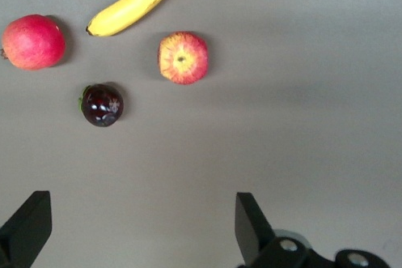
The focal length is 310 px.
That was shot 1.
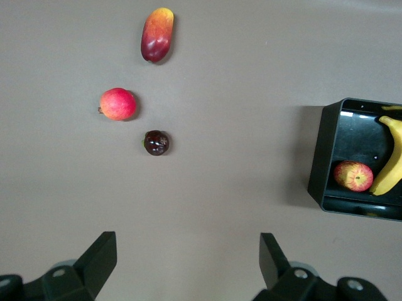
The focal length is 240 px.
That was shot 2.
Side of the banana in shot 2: right.
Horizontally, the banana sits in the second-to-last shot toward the left.
